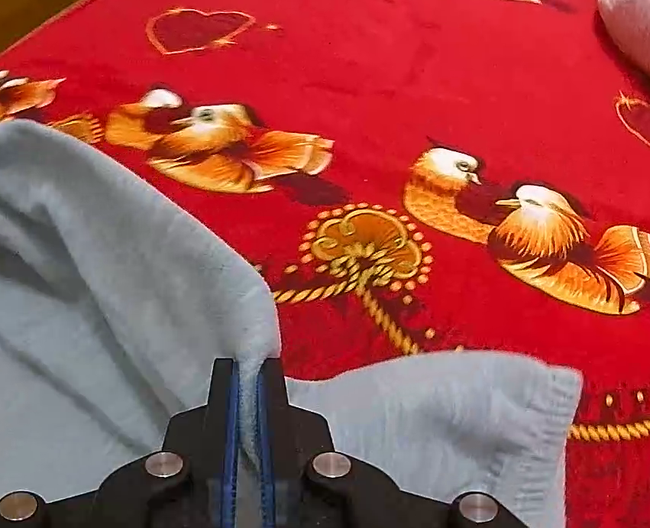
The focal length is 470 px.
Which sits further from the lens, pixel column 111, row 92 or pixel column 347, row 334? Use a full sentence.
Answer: In this photo, of pixel column 347, row 334 and pixel column 111, row 92, the more distant one is pixel column 111, row 92.
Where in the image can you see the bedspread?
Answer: column 402, row 60
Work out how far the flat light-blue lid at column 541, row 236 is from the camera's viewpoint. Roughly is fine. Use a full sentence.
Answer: I don't see a flat light-blue lid.
